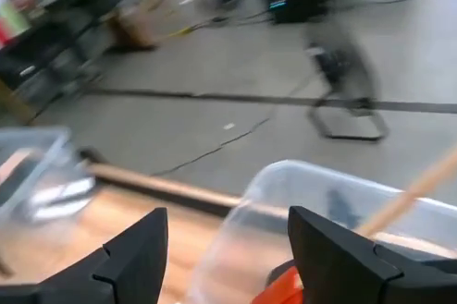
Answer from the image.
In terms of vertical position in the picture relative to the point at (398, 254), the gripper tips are further up.
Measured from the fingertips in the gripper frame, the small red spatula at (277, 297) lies 0.07 metres to the right, 0.18 metres down and 0.15 metres forward.
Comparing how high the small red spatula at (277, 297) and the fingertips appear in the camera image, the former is lower.
